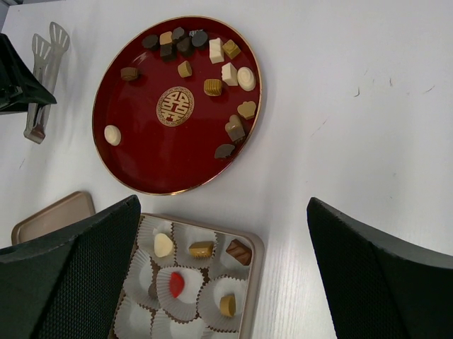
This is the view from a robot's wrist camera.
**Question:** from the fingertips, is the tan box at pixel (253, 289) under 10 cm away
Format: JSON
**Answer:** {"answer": false}

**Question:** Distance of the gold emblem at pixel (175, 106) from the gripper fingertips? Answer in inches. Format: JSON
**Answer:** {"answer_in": 13.6}

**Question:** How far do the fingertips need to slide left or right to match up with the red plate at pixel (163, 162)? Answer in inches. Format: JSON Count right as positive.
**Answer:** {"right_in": -4.0}

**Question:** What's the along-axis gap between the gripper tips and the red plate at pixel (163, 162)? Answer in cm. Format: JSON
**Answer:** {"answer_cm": 21.2}

